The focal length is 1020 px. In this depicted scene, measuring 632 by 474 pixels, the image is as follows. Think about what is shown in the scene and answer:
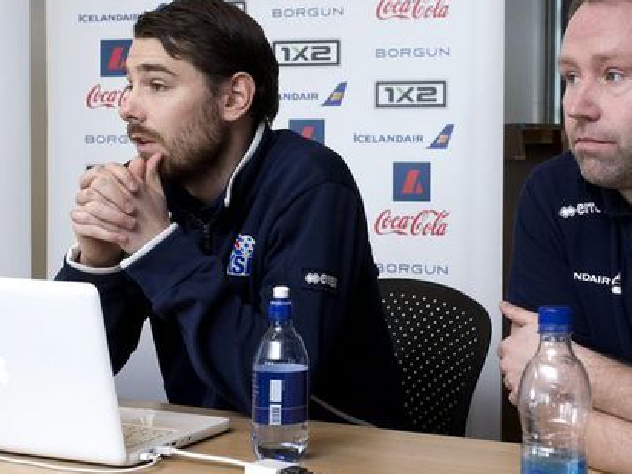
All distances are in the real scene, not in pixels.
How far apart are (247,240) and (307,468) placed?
588 millimetres

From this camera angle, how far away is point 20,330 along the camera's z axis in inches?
57.4

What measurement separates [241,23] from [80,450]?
3.30 feet

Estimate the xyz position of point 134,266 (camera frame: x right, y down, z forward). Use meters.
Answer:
(-0.32, 0.05, 1.80)

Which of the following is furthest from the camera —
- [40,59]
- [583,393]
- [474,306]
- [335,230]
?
[40,59]

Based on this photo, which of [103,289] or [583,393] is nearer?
[583,393]

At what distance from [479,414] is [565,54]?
171cm

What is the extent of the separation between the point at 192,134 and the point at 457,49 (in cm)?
154

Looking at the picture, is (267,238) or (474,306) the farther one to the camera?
(474,306)

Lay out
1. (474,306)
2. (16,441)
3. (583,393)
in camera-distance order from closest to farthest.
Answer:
1. (583,393)
2. (16,441)
3. (474,306)

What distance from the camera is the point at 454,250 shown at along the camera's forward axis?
3414mm

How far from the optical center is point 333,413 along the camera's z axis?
1.89 meters

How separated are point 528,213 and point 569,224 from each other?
10 cm

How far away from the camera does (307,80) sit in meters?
3.56

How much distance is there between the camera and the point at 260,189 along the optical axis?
1998 millimetres

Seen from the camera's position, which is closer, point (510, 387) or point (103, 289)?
point (510, 387)

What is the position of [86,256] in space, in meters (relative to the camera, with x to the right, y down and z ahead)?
(-0.44, 0.04, 2.00)

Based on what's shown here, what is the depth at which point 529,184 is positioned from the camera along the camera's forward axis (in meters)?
1.93

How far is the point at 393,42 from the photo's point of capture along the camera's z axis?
3.46 meters

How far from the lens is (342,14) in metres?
3.51

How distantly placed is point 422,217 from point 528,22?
88.7 inches

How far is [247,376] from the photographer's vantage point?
173cm

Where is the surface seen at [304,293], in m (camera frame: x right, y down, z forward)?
(-0.02, 0.10, 1.80)
